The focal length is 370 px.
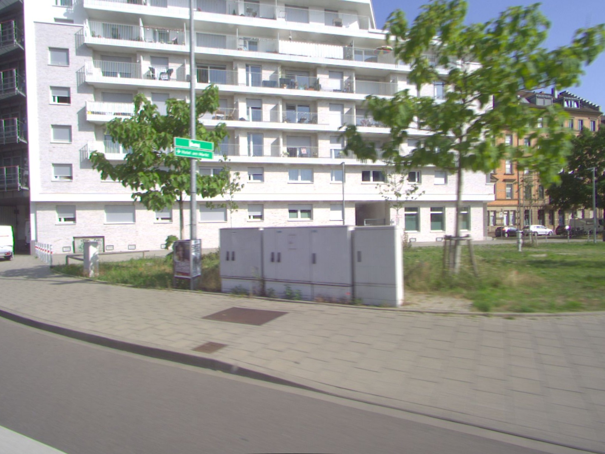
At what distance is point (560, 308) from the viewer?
6120 mm

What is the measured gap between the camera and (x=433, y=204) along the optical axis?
118 ft

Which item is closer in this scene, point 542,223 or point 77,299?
point 77,299

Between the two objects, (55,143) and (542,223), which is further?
(542,223)

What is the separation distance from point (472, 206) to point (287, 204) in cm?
1850

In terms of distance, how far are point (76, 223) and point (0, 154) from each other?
897 centimetres

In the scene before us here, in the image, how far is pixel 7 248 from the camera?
21467 millimetres

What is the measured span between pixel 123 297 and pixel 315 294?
14.0 feet

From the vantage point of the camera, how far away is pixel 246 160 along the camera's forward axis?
30.3 m

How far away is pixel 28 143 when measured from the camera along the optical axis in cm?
2764

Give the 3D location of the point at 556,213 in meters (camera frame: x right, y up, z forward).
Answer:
(39.06, 2.02, 58.61)

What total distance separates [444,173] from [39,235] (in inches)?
1165

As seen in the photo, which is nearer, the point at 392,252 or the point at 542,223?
the point at 392,252

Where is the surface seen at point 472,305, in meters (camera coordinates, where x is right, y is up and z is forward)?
(2.86, -1.28, 6.35)

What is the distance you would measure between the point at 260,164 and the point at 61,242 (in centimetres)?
1648

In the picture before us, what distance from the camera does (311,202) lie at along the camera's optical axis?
3281 centimetres

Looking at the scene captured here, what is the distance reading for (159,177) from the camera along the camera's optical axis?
445 inches

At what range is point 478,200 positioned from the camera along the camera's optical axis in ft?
121

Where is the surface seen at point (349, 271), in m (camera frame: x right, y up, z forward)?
(0.85, -0.77, 6.81)

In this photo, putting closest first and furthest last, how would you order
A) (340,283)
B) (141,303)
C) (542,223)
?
(340,283) < (141,303) < (542,223)

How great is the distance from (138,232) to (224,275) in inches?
934

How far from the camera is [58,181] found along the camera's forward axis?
27.3 meters

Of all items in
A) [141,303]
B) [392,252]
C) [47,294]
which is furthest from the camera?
[47,294]
